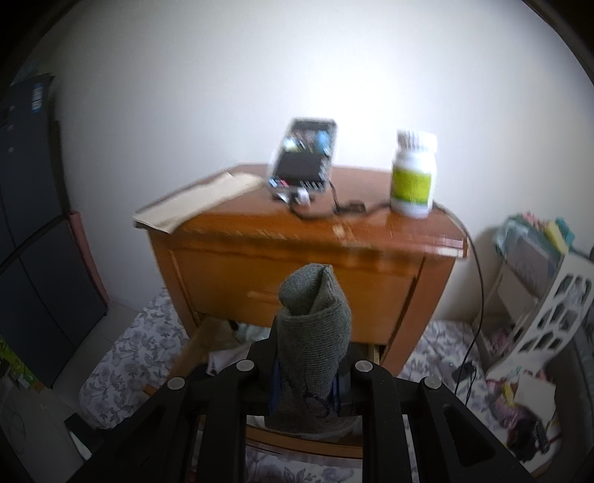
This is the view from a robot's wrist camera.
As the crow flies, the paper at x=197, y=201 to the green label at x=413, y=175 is 29.9 centimetres.
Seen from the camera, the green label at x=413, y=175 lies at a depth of 23.1 centimetres.
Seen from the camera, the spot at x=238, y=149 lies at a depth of 61.2 centimetres.
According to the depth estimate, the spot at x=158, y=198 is 77.0 centimetres from the camera.
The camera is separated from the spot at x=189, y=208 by 28.0 centimetres.
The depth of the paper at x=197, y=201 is 30.9 centimetres.
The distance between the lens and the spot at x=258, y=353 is 8.5 centimetres.
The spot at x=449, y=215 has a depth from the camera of 26.2 centimetres.
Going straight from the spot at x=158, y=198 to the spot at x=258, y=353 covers 93.2 centimetres.
